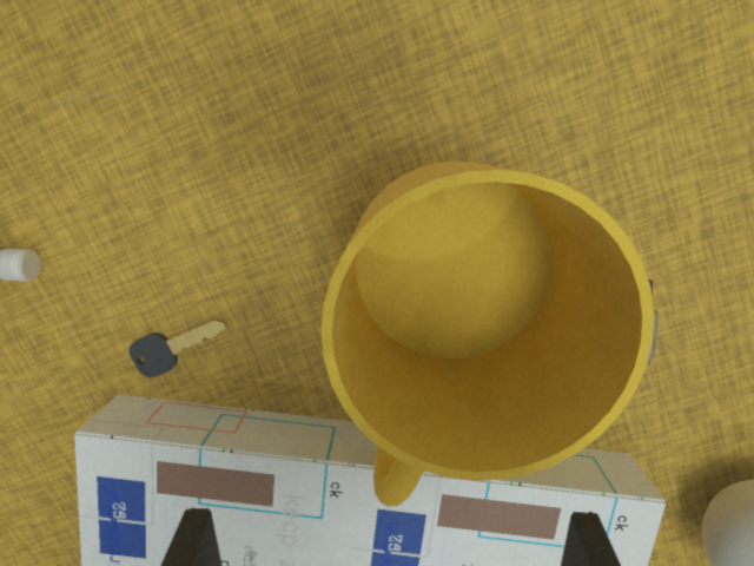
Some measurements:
The gripper must shift which way to line up with the key, left or right? -> From what I can see, left.
From the jaws, how far left or right is the mug? No need to be exact. -> It comes to 0.04 m right.
With respect to the gripper, is the spot at (121, 321) located on the left or on the right? -> My answer: left.
What is the depth value of the mug? No need to be exact. -> Close to 0.23 m.
